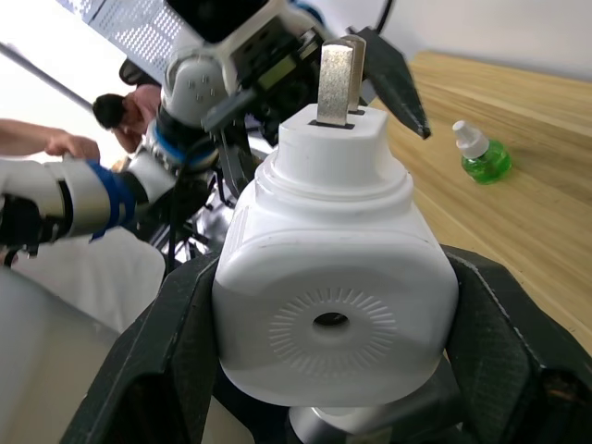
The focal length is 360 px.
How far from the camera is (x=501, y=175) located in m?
0.39

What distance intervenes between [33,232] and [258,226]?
27.3cm

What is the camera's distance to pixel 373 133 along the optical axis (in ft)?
0.24

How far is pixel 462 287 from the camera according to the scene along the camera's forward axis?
8.1 centimetres

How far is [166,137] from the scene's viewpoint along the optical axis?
0.31 meters

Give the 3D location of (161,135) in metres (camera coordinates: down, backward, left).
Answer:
(-0.074, -0.306, 0.114)

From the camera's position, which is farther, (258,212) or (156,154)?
(156,154)

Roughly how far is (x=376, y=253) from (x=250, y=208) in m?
0.03

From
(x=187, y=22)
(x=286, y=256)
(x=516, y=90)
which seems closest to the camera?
(x=286, y=256)

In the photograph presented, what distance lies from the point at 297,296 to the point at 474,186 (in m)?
0.40

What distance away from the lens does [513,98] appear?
0.44 meters

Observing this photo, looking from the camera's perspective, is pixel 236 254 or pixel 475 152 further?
pixel 475 152

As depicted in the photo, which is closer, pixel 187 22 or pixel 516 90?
pixel 187 22

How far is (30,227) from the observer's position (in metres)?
0.27

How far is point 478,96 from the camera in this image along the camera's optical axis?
48.7 cm

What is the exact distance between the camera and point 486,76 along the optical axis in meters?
0.50

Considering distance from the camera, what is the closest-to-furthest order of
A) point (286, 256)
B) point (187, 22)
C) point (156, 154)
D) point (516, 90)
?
1. point (286, 256)
2. point (187, 22)
3. point (156, 154)
4. point (516, 90)

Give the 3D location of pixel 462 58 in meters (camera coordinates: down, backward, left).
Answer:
(-0.260, -0.565, -0.264)

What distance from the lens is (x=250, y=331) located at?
82mm

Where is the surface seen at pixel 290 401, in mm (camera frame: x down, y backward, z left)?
(46, -93, 1)

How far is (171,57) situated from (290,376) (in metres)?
0.25

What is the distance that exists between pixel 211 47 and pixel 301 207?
128mm
